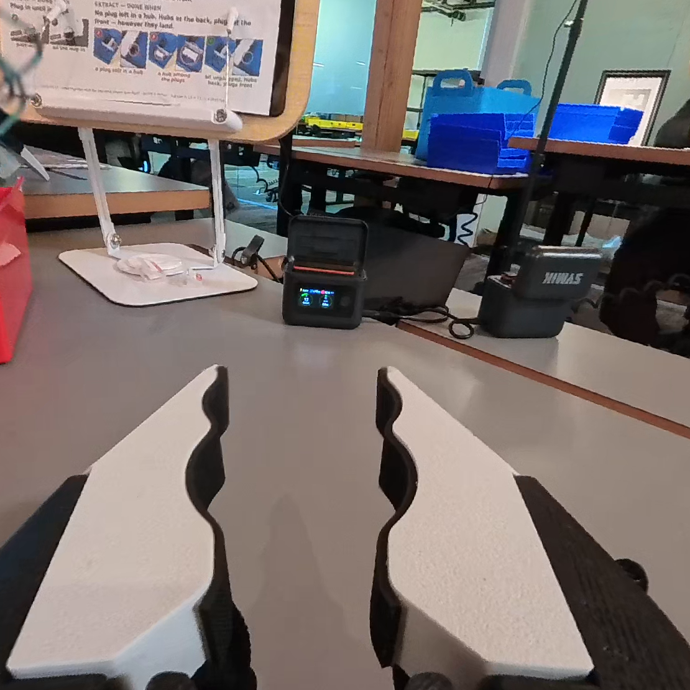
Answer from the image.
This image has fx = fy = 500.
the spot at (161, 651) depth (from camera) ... 6 cm
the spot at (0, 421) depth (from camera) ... 28 cm
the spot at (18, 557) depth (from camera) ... 7 cm
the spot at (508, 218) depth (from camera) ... 203 cm
